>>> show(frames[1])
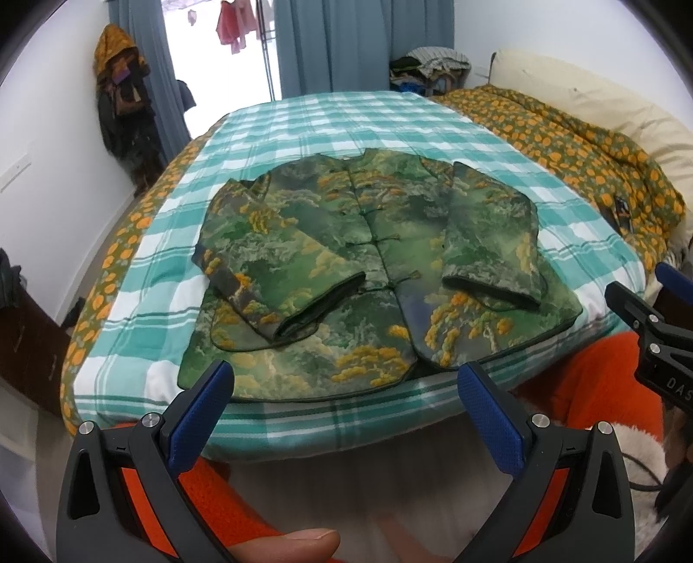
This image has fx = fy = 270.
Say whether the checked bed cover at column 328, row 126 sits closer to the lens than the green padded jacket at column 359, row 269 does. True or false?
False
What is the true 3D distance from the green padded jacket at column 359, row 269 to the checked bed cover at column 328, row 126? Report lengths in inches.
34 inches
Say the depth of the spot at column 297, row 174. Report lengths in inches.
23 inches
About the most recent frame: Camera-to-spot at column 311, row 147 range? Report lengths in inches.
30 inches
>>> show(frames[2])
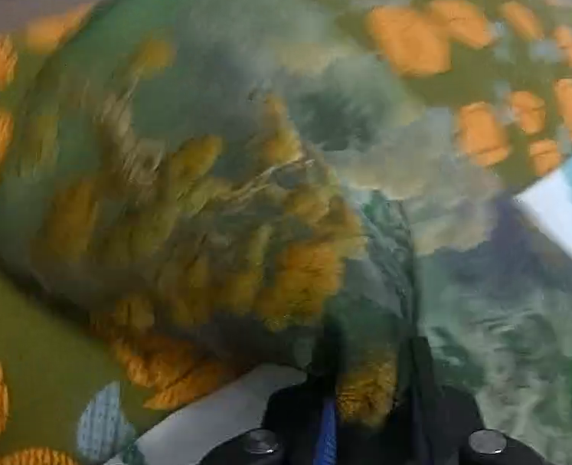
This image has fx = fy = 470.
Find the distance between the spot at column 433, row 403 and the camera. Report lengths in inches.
3 inches
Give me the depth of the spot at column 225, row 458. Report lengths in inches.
3 inches
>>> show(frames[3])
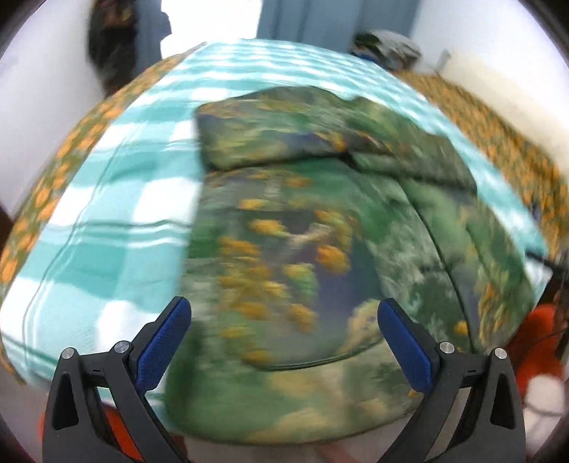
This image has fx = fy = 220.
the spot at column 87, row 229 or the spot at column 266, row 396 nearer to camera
The spot at column 266, row 396
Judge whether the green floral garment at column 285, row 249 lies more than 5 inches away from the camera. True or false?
True
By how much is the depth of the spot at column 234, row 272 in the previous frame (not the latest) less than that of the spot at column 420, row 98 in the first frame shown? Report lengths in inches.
49 inches
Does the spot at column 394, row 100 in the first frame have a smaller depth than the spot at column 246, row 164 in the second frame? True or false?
False
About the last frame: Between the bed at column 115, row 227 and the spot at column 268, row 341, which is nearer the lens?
The spot at column 268, row 341
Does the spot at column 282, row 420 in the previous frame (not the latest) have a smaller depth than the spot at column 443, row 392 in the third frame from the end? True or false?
True
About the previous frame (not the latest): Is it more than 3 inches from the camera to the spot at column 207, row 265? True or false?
True
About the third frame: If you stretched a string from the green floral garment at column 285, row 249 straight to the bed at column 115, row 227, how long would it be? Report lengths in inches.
8 inches
